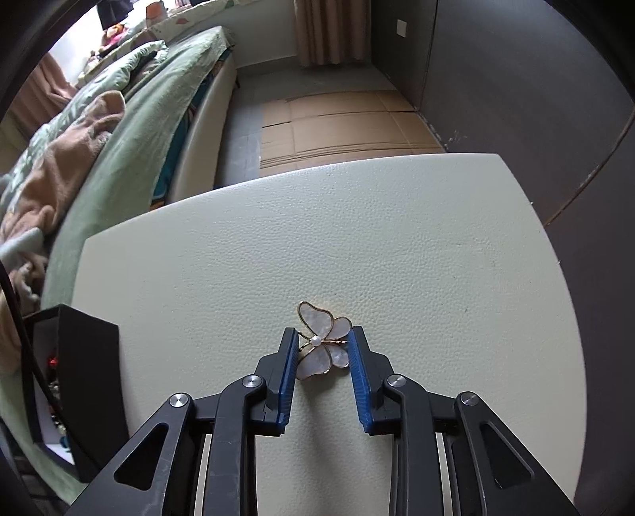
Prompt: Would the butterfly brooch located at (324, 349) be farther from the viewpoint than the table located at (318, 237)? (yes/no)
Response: No

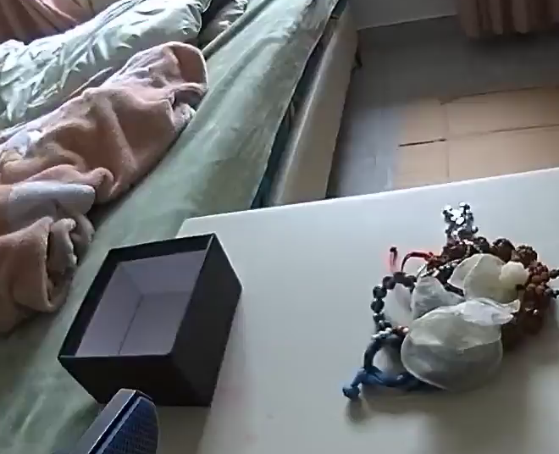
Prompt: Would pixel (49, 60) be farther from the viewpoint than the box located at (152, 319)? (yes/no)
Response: Yes

